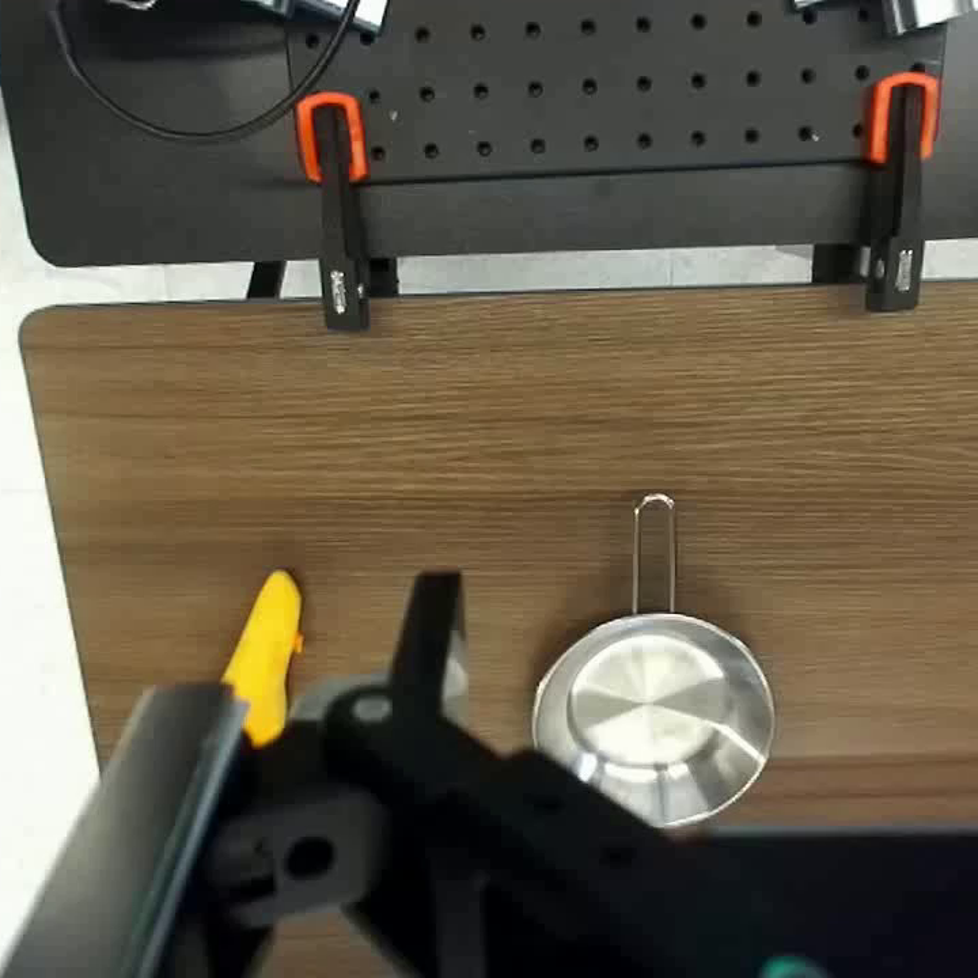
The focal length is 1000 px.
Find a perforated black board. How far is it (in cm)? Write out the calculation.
Pixel: (508, 86)
Endpoints: (354, 93), (935, 68)
Size in the image = sqrt((935 - 354)**2 + (93 - 68)**2) = 582 px
Physical size ~ 26.9 cm
Distance = focal length * physical size / size in the image = 1000 * 26.9 / 582 = 46.2 cm
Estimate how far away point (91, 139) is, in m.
0.48
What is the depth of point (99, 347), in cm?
51.2
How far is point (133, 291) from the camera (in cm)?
115.6
